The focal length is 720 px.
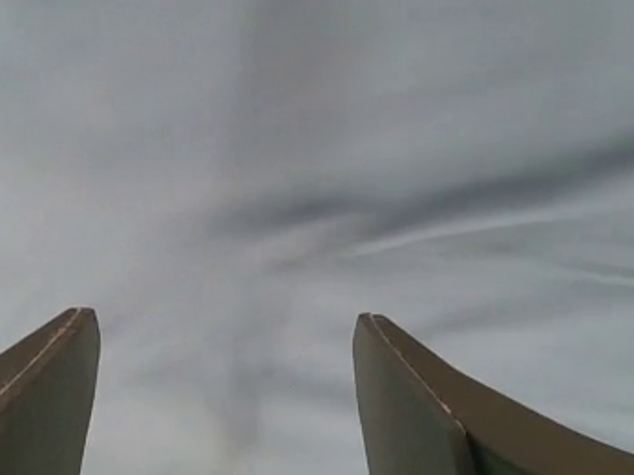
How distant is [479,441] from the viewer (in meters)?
0.08

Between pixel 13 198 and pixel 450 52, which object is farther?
pixel 13 198

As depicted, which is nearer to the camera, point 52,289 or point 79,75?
point 79,75

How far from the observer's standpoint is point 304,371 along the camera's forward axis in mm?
299

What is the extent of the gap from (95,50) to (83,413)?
16.9 cm

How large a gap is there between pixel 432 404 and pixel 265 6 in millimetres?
187

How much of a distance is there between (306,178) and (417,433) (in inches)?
6.99

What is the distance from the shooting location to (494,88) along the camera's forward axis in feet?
0.83

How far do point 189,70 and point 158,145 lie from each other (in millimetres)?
31

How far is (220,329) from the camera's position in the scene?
0.29 metres

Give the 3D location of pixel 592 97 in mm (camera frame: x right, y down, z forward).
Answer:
(92, -47, 251)

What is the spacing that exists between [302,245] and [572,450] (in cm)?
20.3

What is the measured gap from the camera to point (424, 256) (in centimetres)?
27.6

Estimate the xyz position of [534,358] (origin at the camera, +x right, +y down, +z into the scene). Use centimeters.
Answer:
(8.3, 4.7, 28.7)

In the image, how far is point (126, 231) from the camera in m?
0.28

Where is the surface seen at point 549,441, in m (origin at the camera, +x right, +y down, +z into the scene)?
(0.026, 0.023, 0.083)

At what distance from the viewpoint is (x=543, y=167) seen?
261mm

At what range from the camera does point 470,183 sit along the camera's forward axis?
265 millimetres

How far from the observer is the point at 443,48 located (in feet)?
0.82

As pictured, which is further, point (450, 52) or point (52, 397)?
point (450, 52)

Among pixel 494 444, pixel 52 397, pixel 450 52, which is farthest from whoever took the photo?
pixel 450 52

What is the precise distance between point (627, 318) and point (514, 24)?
0.12m

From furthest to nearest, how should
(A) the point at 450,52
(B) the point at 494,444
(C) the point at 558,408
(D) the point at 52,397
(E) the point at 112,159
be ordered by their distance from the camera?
(C) the point at 558,408 > (E) the point at 112,159 > (A) the point at 450,52 > (D) the point at 52,397 > (B) the point at 494,444
